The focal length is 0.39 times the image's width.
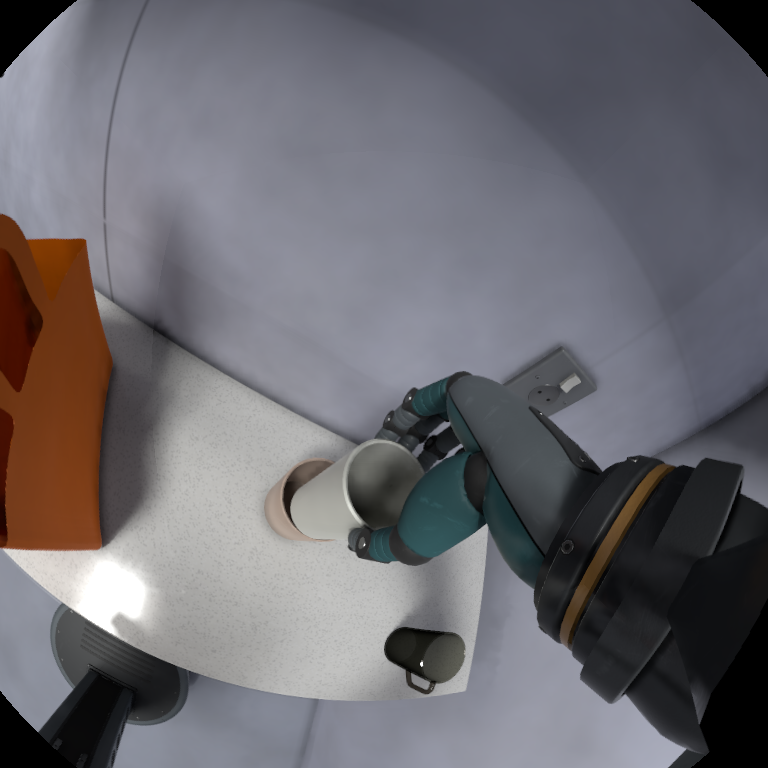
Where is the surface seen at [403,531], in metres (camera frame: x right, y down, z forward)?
(0.008, 0.058, 0.107)

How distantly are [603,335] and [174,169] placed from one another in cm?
45.8

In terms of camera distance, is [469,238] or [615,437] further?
[615,437]

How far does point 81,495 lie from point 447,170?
45.0 centimetres

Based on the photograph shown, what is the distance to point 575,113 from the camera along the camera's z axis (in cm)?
11.0

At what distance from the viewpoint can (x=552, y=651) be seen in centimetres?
31.1

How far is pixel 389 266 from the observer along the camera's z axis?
0.798ft

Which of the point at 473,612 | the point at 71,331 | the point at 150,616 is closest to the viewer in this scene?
the point at 71,331

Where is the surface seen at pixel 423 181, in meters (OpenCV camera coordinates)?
(0.029, -0.149, 0.181)

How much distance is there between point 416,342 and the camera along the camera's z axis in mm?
303

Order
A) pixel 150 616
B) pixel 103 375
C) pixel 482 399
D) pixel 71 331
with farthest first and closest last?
1. pixel 103 375
2. pixel 150 616
3. pixel 71 331
4. pixel 482 399

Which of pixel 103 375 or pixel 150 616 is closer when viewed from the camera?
pixel 150 616

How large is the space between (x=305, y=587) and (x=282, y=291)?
373 mm

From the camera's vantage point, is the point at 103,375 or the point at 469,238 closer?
the point at 469,238

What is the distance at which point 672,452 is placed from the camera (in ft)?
1.085

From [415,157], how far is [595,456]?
0.491 m

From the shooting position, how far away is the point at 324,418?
45.2 centimetres

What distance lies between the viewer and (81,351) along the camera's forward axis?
19.1 cm

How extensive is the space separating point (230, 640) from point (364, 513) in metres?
0.266

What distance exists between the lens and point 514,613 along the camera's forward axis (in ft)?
1.415

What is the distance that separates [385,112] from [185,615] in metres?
0.531

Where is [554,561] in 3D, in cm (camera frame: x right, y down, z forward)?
(3.9, 4.1, 5.2)

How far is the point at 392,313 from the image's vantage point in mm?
281
